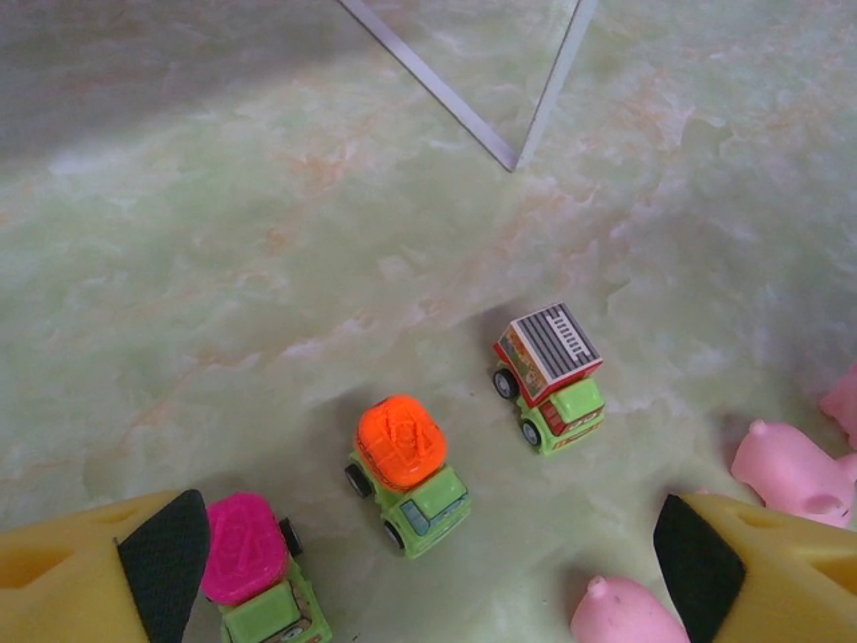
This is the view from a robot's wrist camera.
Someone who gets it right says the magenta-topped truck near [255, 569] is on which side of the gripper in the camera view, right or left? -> Left
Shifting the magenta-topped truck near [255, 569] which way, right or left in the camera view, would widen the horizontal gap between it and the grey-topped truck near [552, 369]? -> Left
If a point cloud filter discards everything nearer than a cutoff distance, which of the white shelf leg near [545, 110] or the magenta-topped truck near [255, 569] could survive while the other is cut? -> The white shelf leg
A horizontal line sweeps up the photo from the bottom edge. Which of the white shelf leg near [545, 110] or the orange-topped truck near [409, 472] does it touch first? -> The orange-topped truck
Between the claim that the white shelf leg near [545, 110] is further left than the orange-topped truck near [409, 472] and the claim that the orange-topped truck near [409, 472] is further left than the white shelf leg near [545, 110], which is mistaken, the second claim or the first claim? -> The first claim
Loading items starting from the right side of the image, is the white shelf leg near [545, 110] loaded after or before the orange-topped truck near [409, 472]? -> Before
